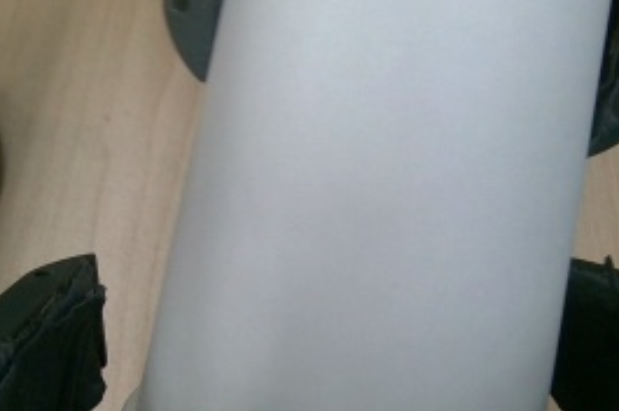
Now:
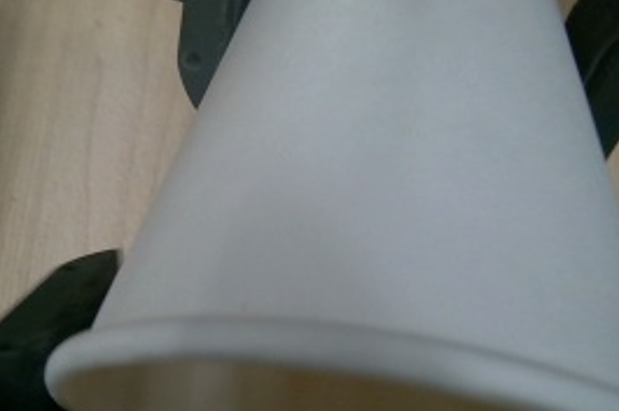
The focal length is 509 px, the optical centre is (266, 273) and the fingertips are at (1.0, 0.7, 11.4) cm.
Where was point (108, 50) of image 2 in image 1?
[115, 140]
